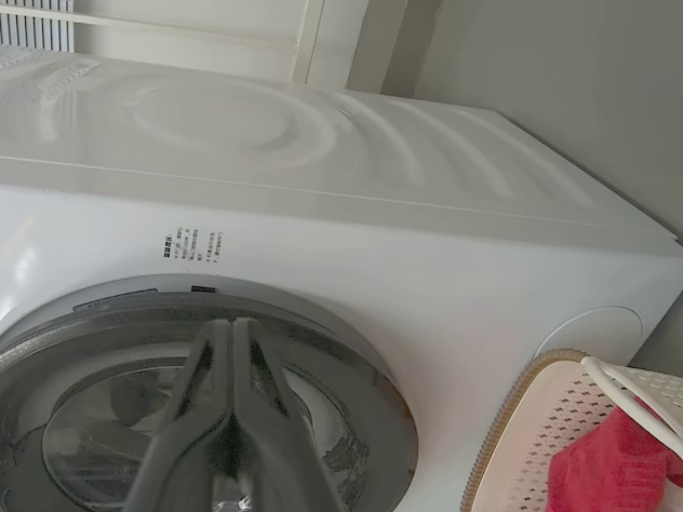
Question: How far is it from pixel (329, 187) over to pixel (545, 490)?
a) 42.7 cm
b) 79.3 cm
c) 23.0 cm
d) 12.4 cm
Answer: a

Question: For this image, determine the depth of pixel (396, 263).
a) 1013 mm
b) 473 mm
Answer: b

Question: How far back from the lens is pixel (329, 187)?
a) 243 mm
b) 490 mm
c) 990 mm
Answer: b

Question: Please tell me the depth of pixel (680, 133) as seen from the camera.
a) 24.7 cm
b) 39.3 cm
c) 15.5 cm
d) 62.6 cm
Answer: d

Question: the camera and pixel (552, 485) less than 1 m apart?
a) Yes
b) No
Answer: a

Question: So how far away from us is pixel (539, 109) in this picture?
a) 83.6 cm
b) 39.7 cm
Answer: a

